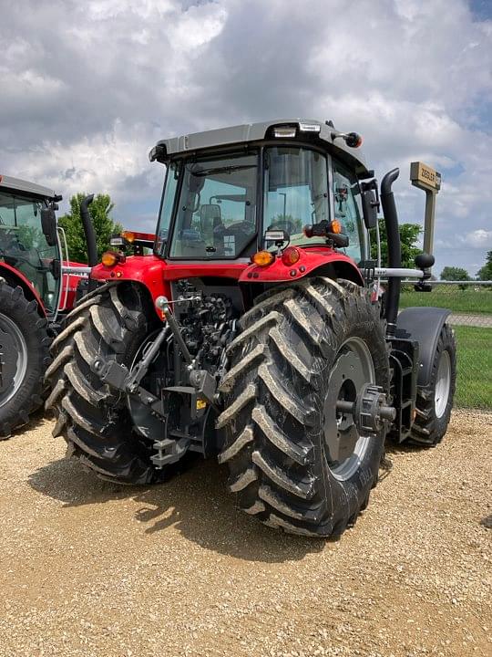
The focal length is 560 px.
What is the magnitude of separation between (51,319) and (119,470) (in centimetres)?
356

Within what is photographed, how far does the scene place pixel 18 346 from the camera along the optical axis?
18.9 feet

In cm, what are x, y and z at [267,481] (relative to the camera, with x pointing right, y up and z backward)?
(11, -79, -290)

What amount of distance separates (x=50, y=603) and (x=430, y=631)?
177cm

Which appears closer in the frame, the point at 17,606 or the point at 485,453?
the point at 17,606

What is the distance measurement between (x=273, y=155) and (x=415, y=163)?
3.71 meters

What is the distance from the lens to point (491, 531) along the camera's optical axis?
11.4ft

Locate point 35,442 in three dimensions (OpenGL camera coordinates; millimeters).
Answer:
(-2054, -1105, -5438)

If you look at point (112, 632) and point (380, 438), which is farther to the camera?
point (380, 438)

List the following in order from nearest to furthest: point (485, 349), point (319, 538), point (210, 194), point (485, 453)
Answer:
1. point (319, 538)
2. point (210, 194)
3. point (485, 453)
4. point (485, 349)

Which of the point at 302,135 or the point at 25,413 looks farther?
the point at 25,413

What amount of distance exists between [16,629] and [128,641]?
52 cm

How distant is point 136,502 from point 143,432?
21.2 inches

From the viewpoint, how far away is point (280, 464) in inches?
114

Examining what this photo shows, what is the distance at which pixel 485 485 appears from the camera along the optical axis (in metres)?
4.22

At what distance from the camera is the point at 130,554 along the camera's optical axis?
312 cm

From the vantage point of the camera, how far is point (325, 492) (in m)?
3.03

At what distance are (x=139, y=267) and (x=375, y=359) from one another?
5.63 ft

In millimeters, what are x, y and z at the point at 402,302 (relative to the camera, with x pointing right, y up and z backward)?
(3550, 590, -12688)

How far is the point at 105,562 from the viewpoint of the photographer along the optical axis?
3.04 metres

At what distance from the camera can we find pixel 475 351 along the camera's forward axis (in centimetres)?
989

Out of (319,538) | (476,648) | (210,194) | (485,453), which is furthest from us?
(485,453)

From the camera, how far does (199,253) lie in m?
3.86
